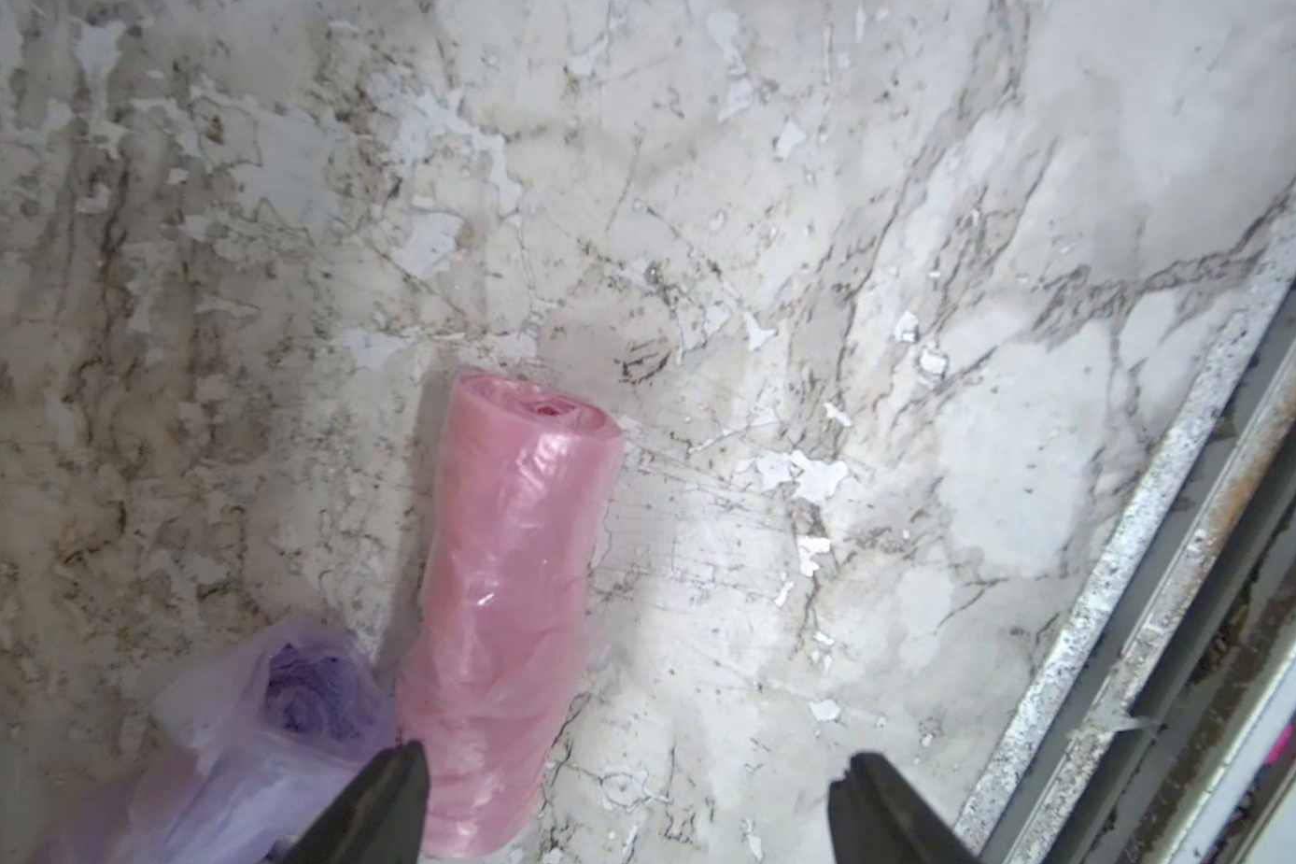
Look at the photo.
* **estimated width of the loose pink roll:** 4 cm
